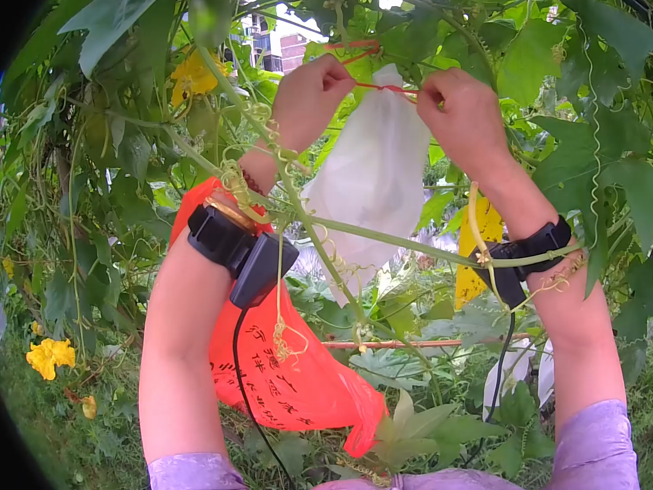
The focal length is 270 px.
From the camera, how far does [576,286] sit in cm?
15.0

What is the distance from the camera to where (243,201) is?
0.159 m

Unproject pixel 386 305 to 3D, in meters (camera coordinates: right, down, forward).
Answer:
(0.134, 0.140, 0.595)

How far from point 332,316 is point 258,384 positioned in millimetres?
393

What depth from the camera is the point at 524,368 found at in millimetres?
472

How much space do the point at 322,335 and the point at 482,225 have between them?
510 millimetres

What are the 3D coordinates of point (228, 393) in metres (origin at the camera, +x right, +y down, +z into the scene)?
(-0.174, 0.242, 0.379)

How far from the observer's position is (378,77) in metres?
0.231

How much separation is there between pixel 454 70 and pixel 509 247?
0.567ft

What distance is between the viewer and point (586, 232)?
0.156 metres

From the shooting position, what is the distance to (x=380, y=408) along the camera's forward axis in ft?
0.917

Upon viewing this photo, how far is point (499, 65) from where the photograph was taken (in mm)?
237

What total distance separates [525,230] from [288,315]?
242mm

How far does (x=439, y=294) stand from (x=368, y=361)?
24.52 inches

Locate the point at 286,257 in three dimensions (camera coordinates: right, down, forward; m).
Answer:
(-0.032, 0.010, 0.213)

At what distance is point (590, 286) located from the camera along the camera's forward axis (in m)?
0.137

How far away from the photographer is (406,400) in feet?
1.042
